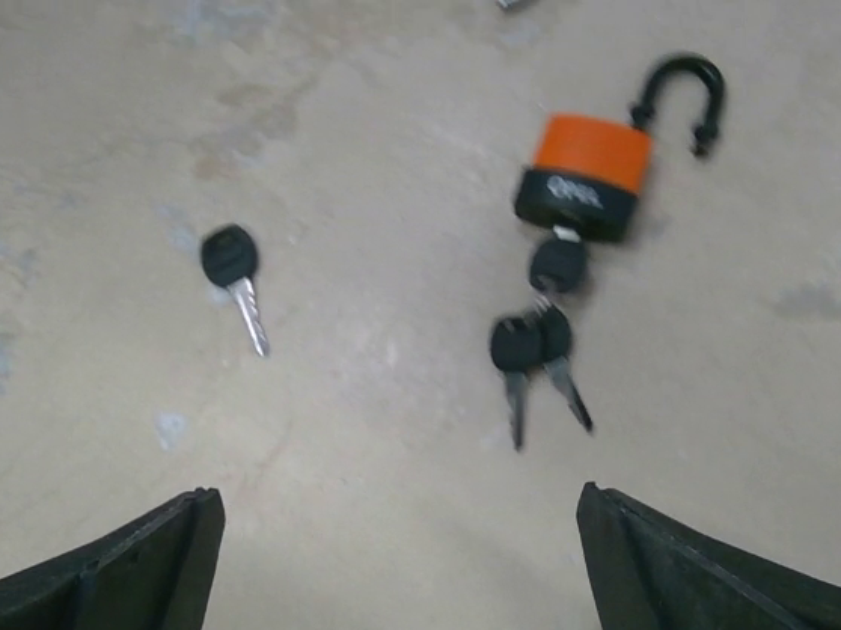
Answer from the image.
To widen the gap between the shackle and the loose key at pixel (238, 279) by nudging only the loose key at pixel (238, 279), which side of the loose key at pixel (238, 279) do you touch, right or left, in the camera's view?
right
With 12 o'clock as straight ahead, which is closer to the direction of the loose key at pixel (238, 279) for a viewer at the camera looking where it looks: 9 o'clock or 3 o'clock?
9 o'clock
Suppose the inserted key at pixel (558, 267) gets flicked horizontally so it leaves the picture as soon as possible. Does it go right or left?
right
